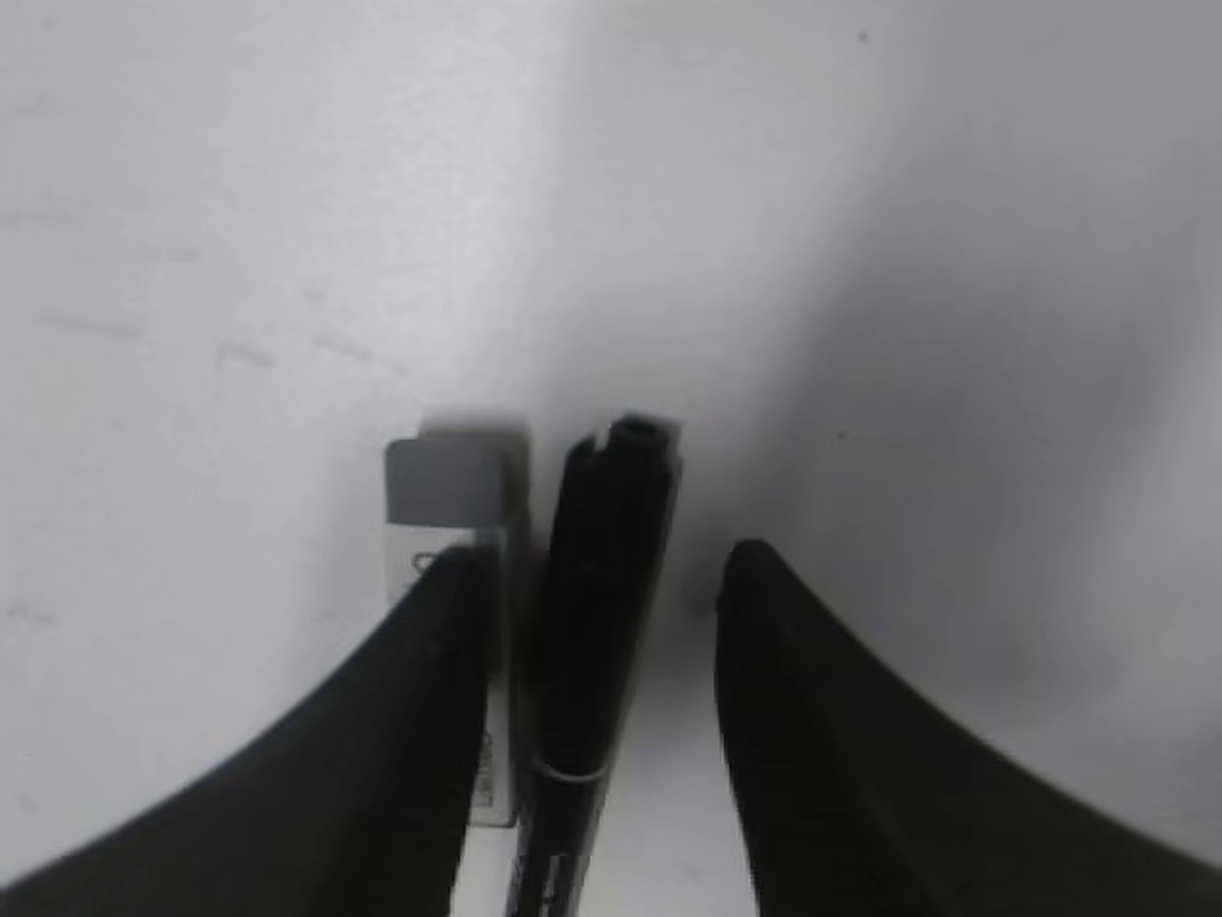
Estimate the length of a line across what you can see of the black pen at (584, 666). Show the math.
True size ≈ 1.2 cm
Edges: (534, 657), (632, 676)
Apparent size = sqrt((632 - 534)^2 + (676 - 657)^2) = 100 px
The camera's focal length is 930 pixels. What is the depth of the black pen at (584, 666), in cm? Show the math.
Distance = focal length * true size / apparent size = 930 * 1.2 / 100 = 11.2 cm
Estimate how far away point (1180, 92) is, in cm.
9.2
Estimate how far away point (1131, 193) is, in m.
0.10
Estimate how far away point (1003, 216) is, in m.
0.10
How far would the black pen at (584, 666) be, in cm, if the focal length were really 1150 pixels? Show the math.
Distance = focal length * true size / apparent size = 1150 * 1.2 / 100 = 13.8 cm
